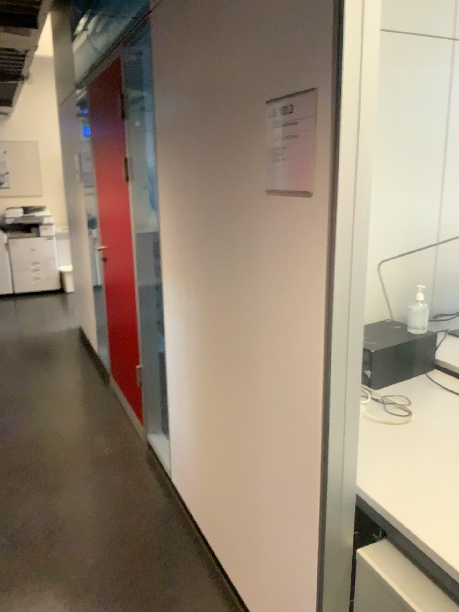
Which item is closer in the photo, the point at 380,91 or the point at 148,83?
the point at 148,83

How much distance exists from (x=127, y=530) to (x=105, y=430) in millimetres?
987

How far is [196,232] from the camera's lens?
1778mm

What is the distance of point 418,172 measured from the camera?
2.59 m

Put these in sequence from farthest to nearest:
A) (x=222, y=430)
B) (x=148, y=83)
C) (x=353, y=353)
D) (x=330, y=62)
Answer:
(x=148, y=83)
(x=222, y=430)
(x=353, y=353)
(x=330, y=62)

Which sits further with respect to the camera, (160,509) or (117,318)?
(117,318)

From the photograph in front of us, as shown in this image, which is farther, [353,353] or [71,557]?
[71,557]

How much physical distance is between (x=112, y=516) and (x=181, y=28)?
2.05 metres

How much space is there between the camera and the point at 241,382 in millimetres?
1560

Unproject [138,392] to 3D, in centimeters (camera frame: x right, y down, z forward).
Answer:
(-53, 54, 300)

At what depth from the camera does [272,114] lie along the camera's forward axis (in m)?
1.21

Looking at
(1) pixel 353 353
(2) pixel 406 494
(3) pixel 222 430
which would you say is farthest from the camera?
(3) pixel 222 430

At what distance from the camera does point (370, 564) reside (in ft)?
4.09

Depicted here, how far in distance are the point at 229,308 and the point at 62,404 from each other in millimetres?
2394

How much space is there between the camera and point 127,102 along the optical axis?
96.7 inches

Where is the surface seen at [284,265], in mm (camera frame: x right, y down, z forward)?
(136, -82, 1245)

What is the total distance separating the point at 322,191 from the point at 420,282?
1724mm

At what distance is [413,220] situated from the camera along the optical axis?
2676mm

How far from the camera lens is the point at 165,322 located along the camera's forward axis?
2227mm

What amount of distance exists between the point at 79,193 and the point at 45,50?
1066mm

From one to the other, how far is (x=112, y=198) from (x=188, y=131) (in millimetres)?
1260

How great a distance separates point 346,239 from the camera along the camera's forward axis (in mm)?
1086

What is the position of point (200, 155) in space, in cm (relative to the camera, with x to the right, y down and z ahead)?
(-9, -46, 166)
